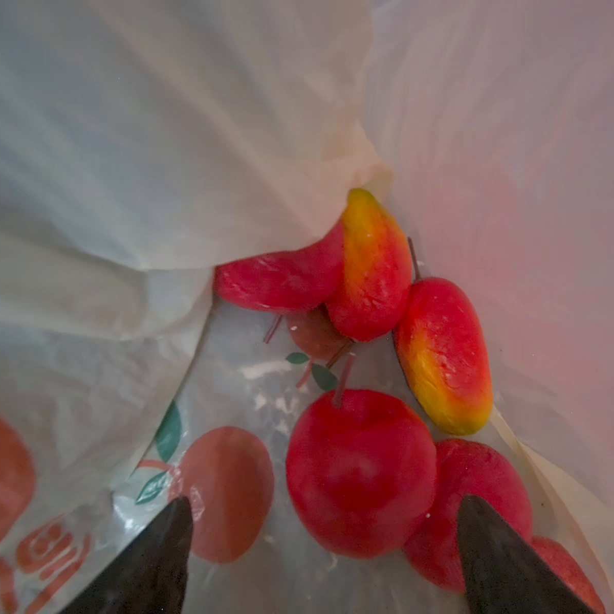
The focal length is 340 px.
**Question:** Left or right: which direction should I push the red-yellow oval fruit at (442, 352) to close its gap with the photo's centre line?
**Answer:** Left

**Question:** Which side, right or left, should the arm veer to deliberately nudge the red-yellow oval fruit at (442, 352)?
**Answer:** Right

